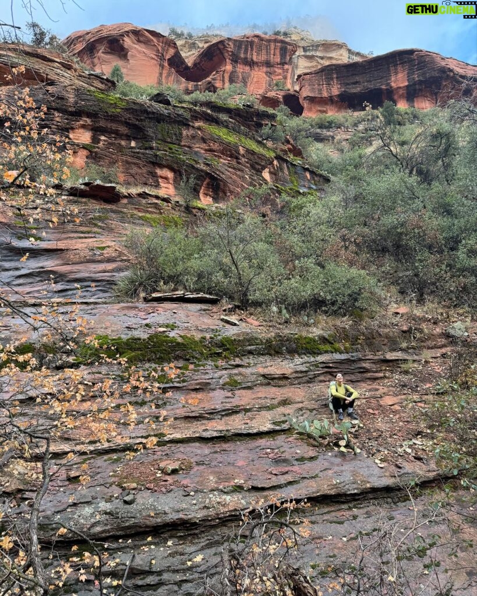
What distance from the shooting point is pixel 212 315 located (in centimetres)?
900

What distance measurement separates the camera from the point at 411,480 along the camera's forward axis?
5.38 metres

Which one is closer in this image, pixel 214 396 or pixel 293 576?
pixel 293 576

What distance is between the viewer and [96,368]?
6793 millimetres

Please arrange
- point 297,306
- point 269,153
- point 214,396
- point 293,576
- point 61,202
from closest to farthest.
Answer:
point 293,576
point 61,202
point 214,396
point 297,306
point 269,153

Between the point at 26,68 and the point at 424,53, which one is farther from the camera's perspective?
the point at 424,53

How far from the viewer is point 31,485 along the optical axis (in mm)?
4836

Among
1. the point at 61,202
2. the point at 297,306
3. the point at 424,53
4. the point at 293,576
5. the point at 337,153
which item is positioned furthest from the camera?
the point at 424,53

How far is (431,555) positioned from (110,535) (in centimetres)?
408

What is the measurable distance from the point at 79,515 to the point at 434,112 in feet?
109

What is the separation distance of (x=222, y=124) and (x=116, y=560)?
915 inches

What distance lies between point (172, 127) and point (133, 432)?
703 inches

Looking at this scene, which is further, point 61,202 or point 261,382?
point 261,382

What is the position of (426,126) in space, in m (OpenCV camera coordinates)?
(11.29, -10.33, 20.73)

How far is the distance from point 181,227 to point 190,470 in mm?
10985

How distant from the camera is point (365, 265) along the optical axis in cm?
1257

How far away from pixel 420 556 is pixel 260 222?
12.7 meters

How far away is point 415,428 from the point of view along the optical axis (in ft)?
22.1

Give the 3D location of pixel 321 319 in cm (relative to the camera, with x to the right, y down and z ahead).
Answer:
(227, 59, 938)

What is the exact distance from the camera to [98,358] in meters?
6.92

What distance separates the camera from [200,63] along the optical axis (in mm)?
50531

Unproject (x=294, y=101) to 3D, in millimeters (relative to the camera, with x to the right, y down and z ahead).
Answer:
(7997, -28113, 49250)

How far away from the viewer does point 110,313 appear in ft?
27.0
